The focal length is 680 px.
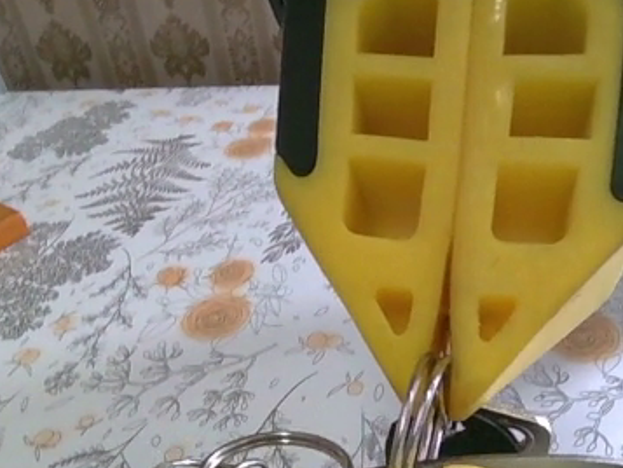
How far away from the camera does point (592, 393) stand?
305mm

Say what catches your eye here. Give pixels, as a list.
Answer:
- keyring (417,439)

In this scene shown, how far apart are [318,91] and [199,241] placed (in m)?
0.380

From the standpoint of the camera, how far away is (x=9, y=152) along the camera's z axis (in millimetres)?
635

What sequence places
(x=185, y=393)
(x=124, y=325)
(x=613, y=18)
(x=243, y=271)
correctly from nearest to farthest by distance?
(x=613, y=18)
(x=185, y=393)
(x=124, y=325)
(x=243, y=271)

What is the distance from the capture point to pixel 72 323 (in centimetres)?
41.0

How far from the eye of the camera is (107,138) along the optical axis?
630mm

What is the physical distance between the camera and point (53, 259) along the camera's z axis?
0.473 meters

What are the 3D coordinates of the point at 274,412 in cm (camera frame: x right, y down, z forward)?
(-1.7, 8.6, 32.8)

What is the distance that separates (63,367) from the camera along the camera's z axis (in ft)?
1.246

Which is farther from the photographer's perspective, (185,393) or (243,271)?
(243,271)

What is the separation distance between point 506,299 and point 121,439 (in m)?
0.282

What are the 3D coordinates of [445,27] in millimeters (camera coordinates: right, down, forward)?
(18, -28, 91)

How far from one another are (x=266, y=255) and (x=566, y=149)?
361 millimetres

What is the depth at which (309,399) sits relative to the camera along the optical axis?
0.332 m

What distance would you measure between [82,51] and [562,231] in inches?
30.82

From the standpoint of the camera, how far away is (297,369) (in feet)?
1.148

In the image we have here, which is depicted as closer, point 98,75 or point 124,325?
point 124,325
